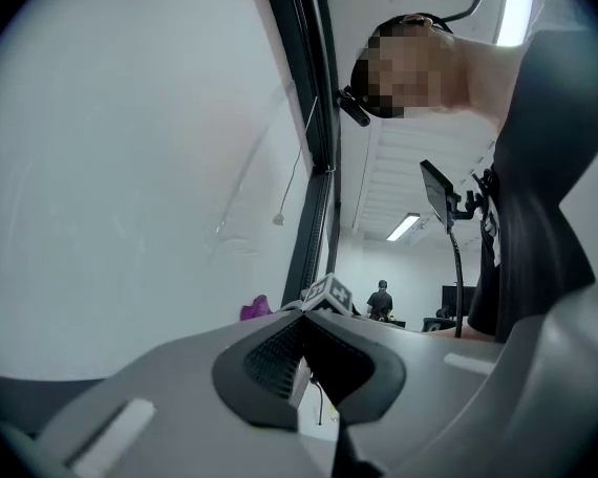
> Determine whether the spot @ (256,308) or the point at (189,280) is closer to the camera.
The point at (189,280).
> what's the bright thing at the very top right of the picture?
a ceiling light
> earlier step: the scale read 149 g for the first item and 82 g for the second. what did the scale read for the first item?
149 g
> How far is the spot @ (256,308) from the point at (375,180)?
2572 mm.
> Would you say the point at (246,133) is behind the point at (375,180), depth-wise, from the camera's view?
No.
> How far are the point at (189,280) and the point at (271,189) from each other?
303 mm.
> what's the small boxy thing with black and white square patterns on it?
it looks like a block with printed black and white markers on its faces.
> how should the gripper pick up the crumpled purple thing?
close the jaws gently around a raised part of it and lift slowly.
